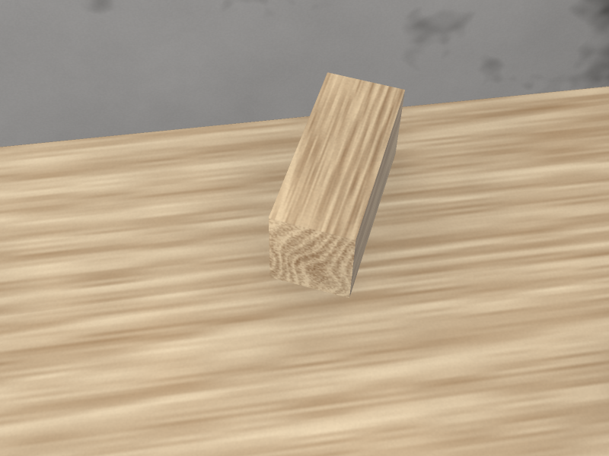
### point (222, 93) vs point (307, 403), which is further away
point (222, 93)

### From the camera, how far is the block at (335, 185) (cm)? No need to be exact.
25 cm

### Checking: how far is point (310, 225) from my camera right now (cm)? No need to be exact.
24 cm

